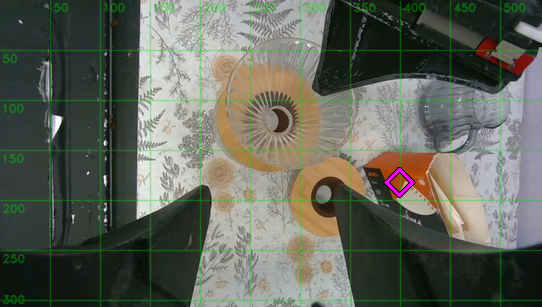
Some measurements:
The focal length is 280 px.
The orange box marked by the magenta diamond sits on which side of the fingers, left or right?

Right

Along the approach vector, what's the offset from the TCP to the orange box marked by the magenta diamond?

Around 0.138 metres

